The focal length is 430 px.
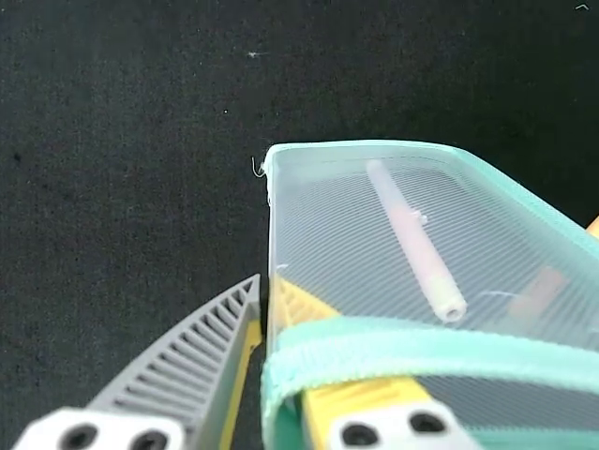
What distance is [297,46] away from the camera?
26.7cm

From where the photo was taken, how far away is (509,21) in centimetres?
27.0

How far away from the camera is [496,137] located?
0.272m

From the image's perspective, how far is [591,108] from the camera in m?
0.273

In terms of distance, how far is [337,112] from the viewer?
26.9cm

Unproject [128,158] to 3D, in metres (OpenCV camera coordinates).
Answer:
(-0.108, -0.042, 0.268)

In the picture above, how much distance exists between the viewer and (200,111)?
26.7 cm

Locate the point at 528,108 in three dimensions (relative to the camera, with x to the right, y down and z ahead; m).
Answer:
(0.144, -0.073, 0.272)

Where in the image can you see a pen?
[411, 244]

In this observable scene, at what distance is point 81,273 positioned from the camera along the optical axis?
0.888 ft

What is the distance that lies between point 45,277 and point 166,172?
103 mm

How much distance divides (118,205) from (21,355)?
116 mm

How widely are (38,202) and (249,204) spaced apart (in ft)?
0.440

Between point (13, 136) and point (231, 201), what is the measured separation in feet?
0.472

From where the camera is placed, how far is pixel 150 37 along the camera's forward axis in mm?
266
